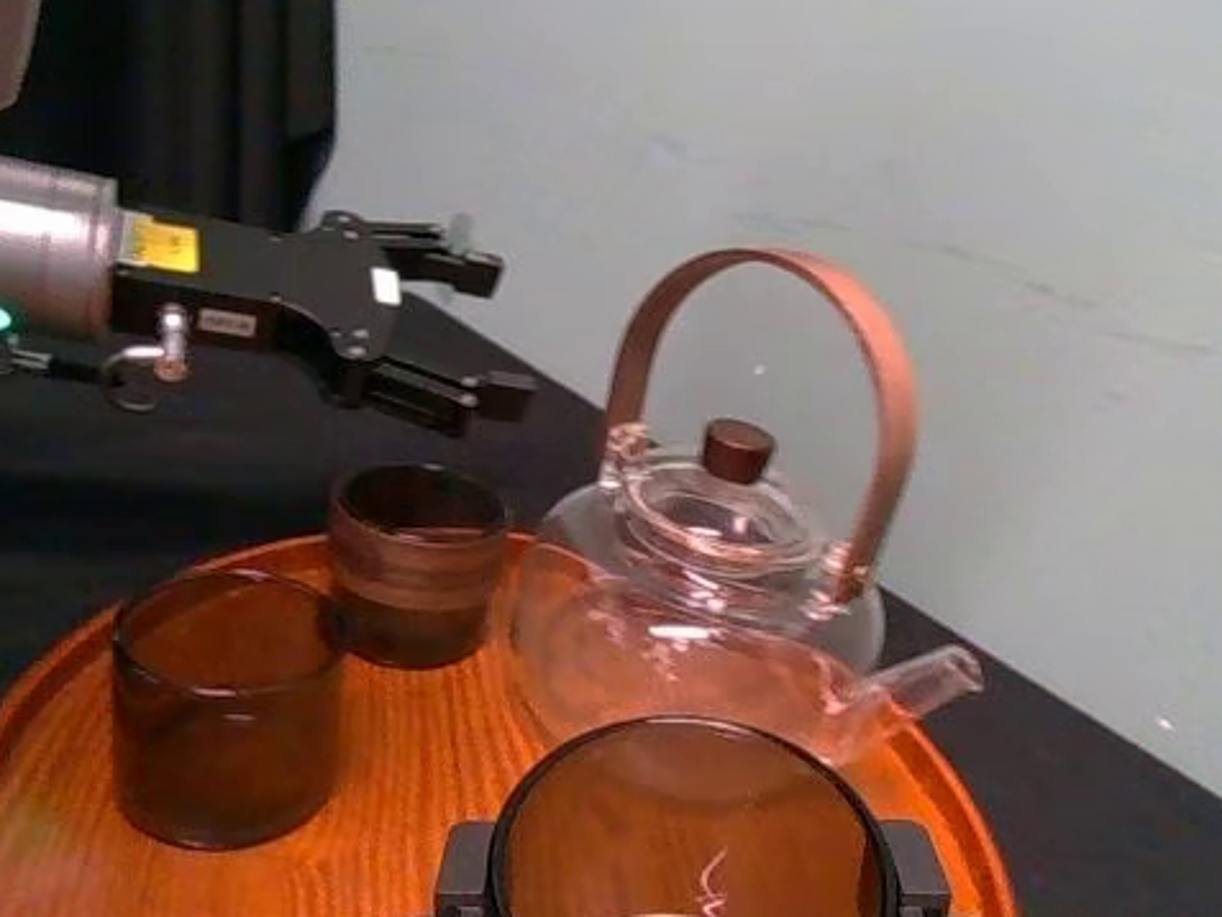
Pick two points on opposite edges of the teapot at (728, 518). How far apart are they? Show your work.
Actual size ≈ 14.5 cm
Edge pixels: (522, 565), (904, 479)
Size in the image = √((904 - 522)² + (565 - 479)²) = 392 px
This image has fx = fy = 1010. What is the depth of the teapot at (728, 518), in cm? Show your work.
Depth = focal length × actual size / size in the image = 1010 × 14.5 / 392 = 37.4 cm
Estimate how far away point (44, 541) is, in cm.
42.9
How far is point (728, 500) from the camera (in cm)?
36.6
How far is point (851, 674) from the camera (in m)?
0.356
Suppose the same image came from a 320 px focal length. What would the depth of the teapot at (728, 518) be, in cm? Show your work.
Depth = focal length × actual size / size in the image = 320 × 14.5 / 392 = 11.8 cm
